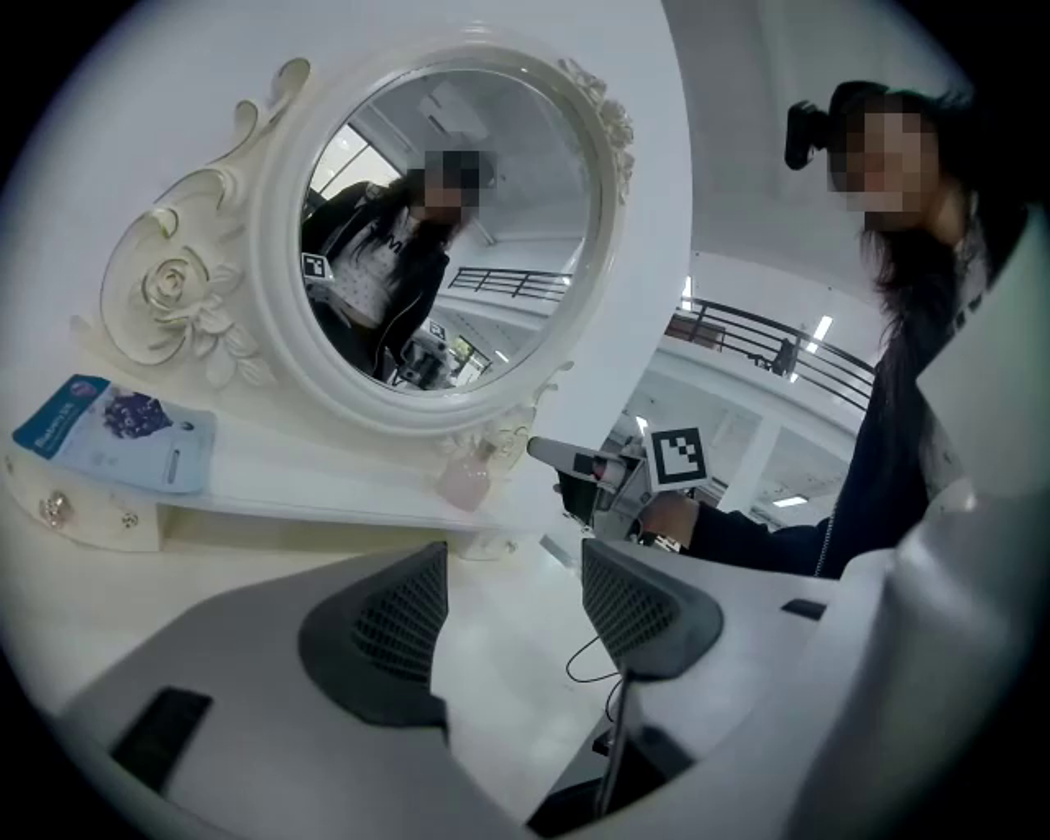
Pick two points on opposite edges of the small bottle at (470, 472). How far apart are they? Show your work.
Actual span ≈ 6.8 cm
Opposite edges: (451, 461), (489, 483)
Span in the image = √((489 − 451)² + (483 − 461)²) = 44 px
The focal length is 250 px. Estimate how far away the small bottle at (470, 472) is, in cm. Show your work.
Distance = focal length × actual span ÷ span in the image = 250 × 6.8 ÷ 44 = 38.6 cm
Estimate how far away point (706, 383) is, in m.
2.383
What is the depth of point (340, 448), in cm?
26.6
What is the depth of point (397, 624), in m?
0.069
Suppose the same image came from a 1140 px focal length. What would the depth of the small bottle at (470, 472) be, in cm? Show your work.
Distance = focal length × actual span ÷ span in the image = 1140 × 6.8 ÷ 44 = 176.2 cm
